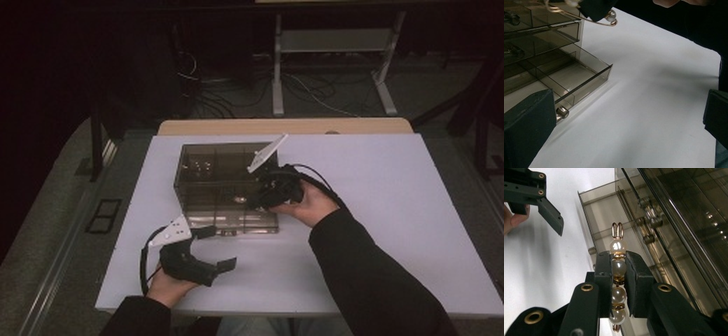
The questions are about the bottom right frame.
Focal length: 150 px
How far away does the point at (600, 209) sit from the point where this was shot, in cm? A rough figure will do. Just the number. 26
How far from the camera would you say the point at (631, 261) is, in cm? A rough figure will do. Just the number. 9
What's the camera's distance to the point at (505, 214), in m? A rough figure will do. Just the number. 0.20
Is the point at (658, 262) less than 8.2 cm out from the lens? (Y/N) N
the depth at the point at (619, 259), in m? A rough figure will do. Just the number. 0.09
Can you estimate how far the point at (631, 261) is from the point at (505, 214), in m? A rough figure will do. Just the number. 0.21
